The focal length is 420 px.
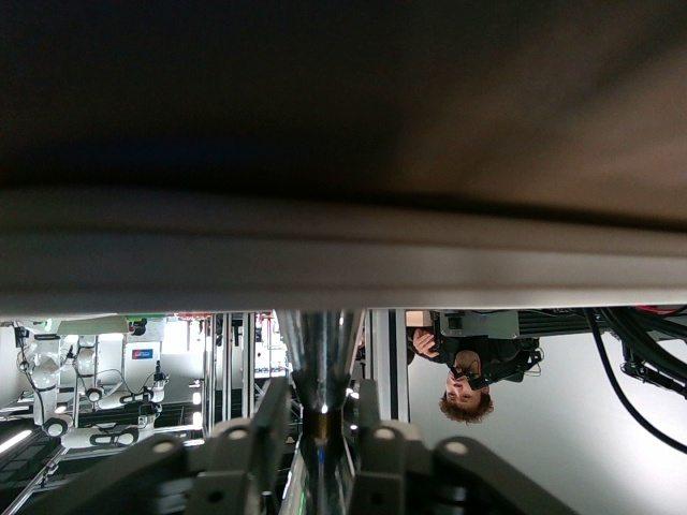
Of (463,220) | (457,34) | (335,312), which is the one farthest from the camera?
(335,312)

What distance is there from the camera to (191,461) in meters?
0.111

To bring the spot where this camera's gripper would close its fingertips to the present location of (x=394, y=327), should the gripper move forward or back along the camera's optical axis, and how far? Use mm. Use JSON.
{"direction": "forward", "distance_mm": 328}

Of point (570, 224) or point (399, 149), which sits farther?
point (570, 224)

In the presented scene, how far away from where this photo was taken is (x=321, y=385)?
13.2 cm

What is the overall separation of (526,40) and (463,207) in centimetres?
3.4

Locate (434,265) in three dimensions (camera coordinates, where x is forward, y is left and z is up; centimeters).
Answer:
(7.7, -1.6, -0.1)

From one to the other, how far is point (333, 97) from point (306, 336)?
0.084 metres

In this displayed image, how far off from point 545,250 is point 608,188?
0.054 ft

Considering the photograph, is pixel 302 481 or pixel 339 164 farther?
pixel 302 481

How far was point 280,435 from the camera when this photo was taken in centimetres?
14.1

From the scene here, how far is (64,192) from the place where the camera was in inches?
2.32

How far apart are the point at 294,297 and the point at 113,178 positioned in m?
0.033

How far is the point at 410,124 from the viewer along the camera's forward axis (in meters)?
0.061

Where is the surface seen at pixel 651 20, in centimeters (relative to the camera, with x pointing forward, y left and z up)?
(5.2, -3.8, 3.0)

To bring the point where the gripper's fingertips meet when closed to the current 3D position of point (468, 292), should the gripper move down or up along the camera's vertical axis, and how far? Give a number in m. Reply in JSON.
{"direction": "up", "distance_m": 0.056}

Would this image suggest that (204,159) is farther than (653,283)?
No

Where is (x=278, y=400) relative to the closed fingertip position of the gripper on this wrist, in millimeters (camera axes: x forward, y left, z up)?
(-20, 13, 14)

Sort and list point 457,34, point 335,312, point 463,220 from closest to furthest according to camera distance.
point 457,34 → point 463,220 → point 335,312

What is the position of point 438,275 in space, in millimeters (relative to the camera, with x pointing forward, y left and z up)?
(77, -17, -2)

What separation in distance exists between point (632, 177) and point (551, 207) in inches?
0.59

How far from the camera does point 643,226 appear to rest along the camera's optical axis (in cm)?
9.7

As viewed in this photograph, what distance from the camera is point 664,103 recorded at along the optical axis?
0.209 feet

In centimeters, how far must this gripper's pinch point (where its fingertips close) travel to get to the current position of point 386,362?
33.2

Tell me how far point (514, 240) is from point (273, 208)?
0.160ft

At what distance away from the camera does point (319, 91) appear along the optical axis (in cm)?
5.4

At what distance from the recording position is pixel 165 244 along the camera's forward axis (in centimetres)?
6.1
